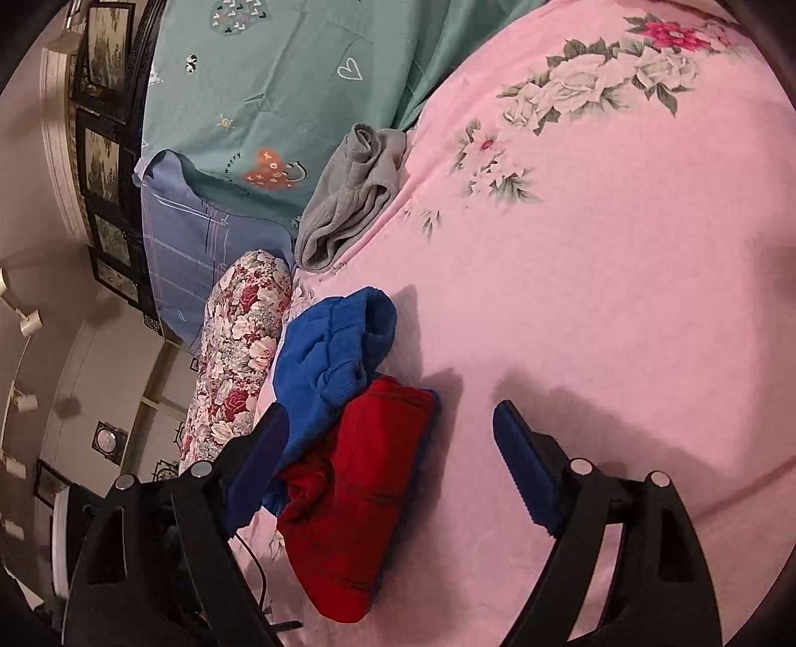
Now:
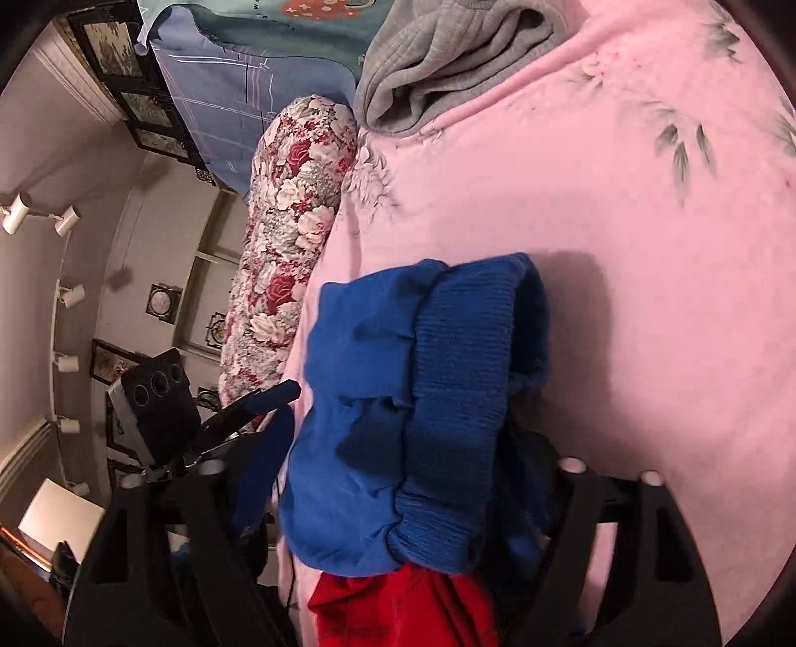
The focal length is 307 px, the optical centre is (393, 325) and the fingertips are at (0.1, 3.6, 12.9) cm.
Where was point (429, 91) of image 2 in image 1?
[336, 239]
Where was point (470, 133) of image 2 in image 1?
[359, 260]
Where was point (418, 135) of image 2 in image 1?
[332, 269]
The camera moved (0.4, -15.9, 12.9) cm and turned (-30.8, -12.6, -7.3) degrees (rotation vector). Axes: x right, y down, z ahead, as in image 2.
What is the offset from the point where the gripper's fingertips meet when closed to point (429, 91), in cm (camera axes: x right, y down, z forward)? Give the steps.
In image 1: (336, 239)
Lens distortion: too large to triangulate
Depth ≈ 20.6 cm
Right of the camera ≈ 3.0 cm
Down from the camera ≈ -20.0 cm
From the fingertips = (right, down, depth) - fingertips = (3.0, -20.0, 20.6) - (0.1, 3.6, 12.9) = (2.9, -23.6, 7.7) cm
Would closing now pinch that exact spot? no
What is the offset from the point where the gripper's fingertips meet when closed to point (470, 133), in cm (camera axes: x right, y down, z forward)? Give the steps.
In image 1: (359, 260)
Lens distortion: too large to triangulate
Depth ≈ 20.2 cm
Right of the camera ≈ 6.0 cm
Down from the camera ≈ -15.1 cm
From the fingertips = (right, down, depth) - fingertips = (6.0, -15.1, 20.2) - (0.1, 3.6, 12.9) = (5.9, -18.7, 7.3) cm
Would closing now pinch that exact spot? no
